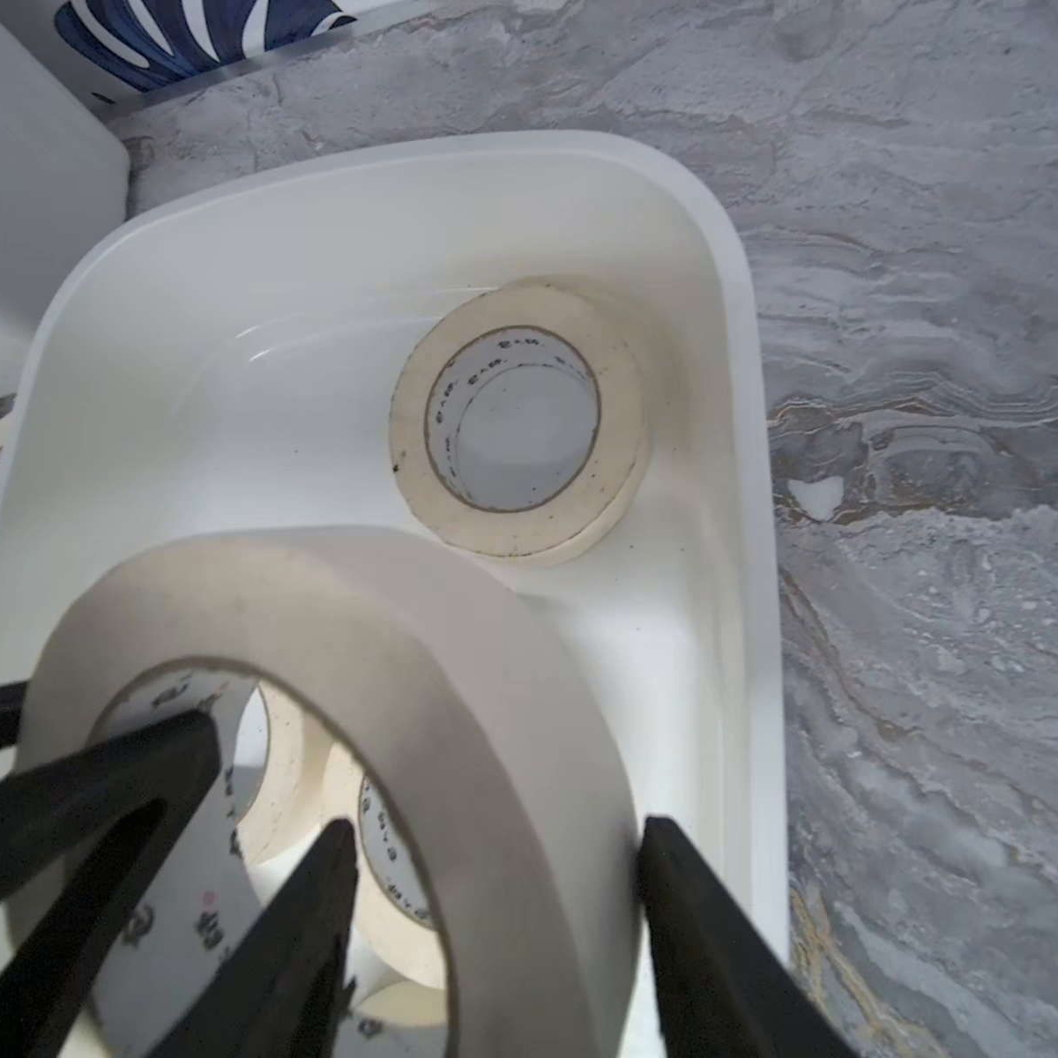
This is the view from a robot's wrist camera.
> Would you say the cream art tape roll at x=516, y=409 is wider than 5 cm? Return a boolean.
true
